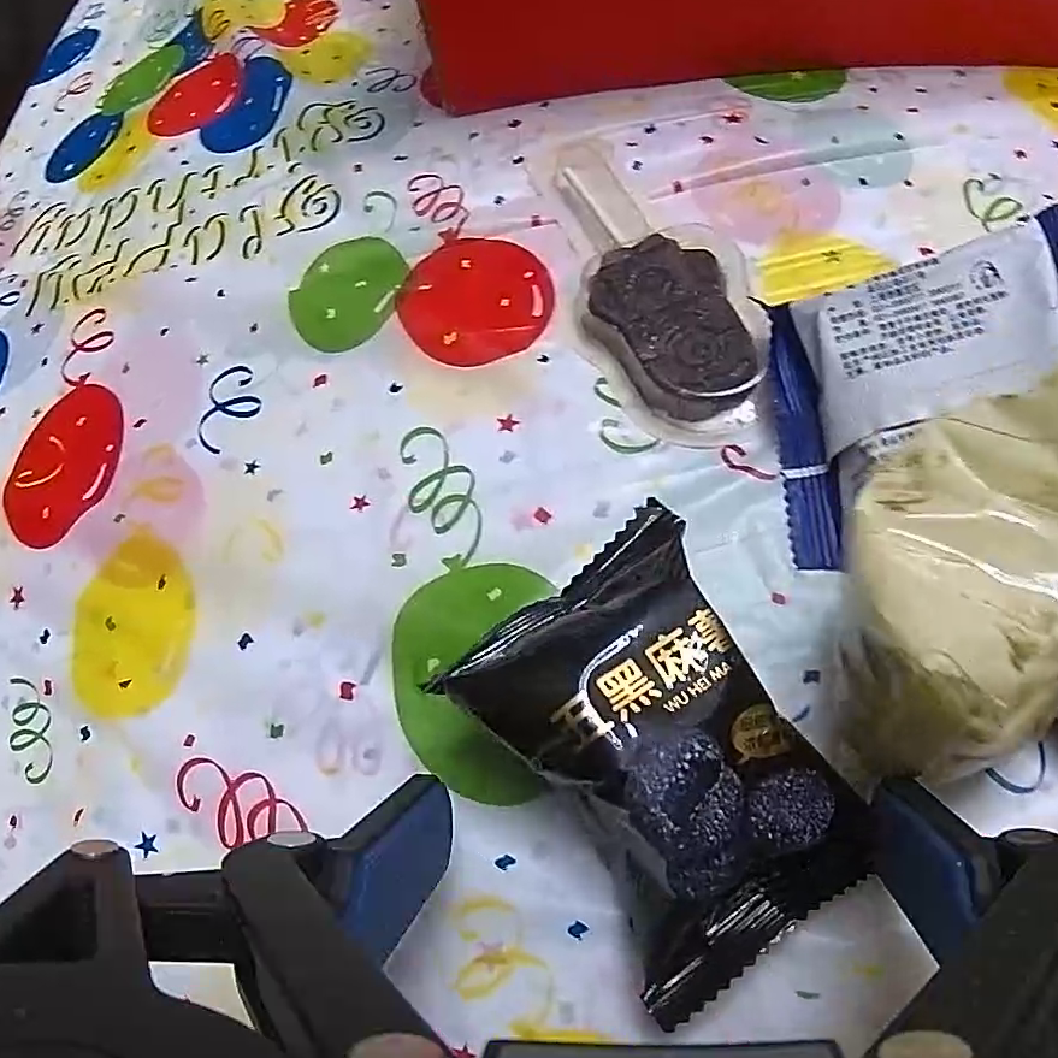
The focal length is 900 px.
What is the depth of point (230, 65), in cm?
29.3
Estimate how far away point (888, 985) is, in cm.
15.1
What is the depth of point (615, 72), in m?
0.260
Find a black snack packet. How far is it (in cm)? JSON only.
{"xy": [621, 689], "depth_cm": 14.4}
